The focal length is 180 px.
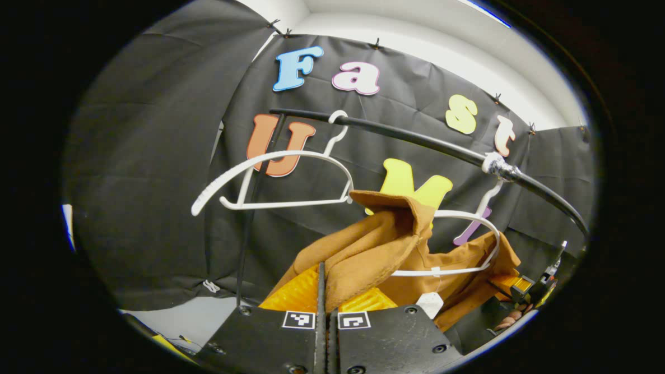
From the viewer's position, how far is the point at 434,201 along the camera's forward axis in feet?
2.086

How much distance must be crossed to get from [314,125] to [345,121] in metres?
0.498

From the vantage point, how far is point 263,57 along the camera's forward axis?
0.659 meters

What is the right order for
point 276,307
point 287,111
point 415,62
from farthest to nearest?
point 415,62, point 287,111, point 276,307

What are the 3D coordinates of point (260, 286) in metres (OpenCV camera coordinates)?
(-0.416, 0.663, 0.822)

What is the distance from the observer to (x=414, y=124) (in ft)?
2.118

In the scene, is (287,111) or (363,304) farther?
(287,111)

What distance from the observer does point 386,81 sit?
25.32 inches

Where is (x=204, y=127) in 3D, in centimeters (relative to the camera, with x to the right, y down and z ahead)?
(-56.9, -29.9, 59.8)

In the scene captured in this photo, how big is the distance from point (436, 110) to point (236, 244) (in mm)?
1215

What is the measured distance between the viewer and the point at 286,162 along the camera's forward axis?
0.724 meters

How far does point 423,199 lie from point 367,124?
0.540 m

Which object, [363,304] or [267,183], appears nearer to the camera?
[363,304]

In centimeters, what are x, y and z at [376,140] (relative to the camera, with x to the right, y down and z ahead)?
(17.6, -21.1, 67.6)

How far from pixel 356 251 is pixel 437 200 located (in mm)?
644

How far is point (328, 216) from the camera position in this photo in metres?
0.720

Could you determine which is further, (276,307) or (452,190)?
(452,190)

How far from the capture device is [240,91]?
2.192 ft

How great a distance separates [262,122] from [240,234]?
2.069ft

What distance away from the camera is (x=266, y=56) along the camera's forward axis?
0.662 m

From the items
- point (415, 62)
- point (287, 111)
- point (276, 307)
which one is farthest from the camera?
point (415, 62)

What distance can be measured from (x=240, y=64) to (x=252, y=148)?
52.9cm

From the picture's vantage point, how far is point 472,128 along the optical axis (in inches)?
22.89
